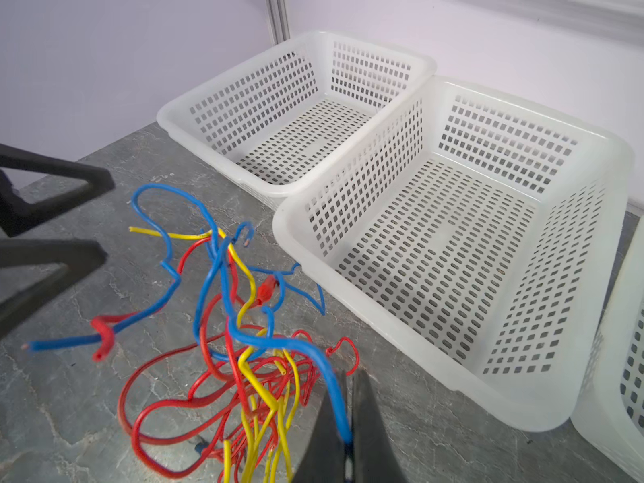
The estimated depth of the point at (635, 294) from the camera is 7.4in.
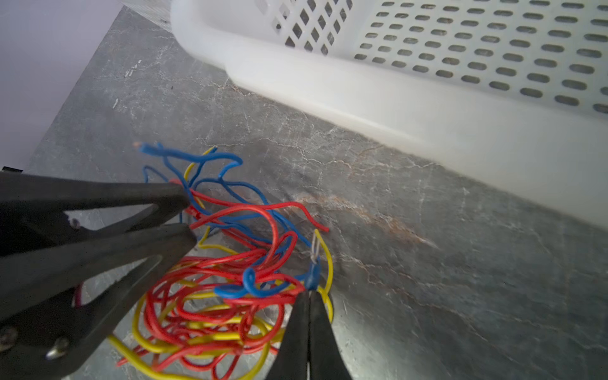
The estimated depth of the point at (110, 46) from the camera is 14.7in.
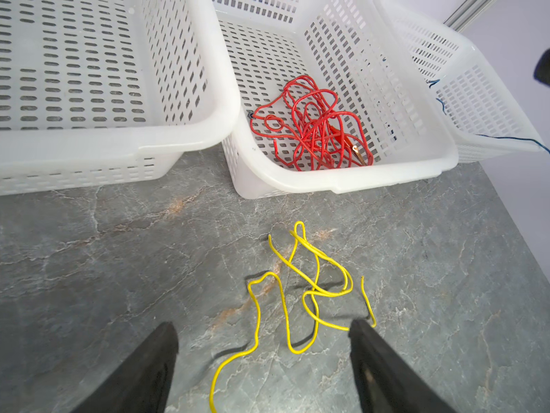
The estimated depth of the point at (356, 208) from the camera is 12.6in.
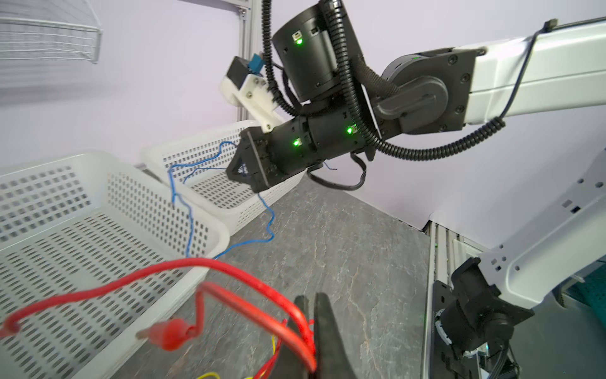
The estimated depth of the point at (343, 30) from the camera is 6.5in.
